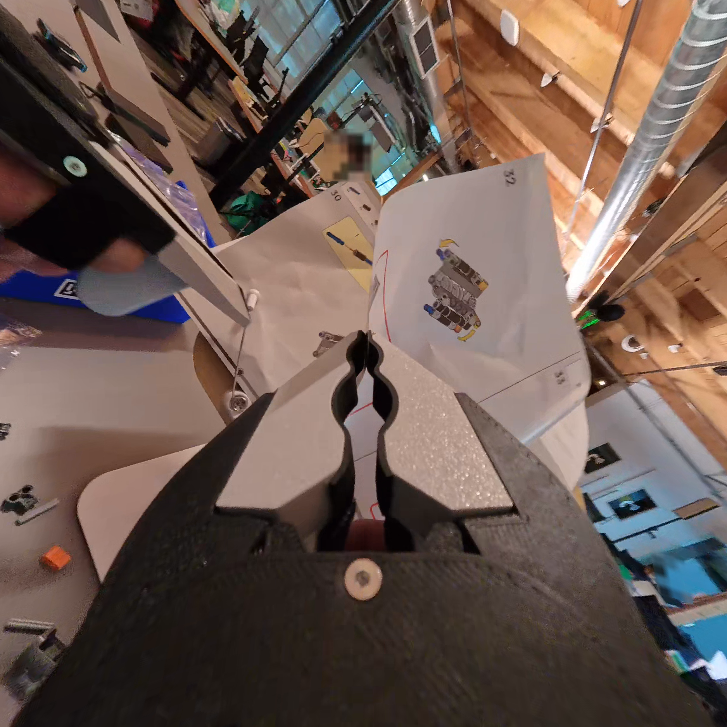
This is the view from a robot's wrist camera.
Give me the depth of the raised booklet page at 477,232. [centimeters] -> 17.9 centimetres.
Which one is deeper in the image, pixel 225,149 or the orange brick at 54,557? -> Pixel 225,149.
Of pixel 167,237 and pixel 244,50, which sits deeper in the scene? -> Pixel 244,50.
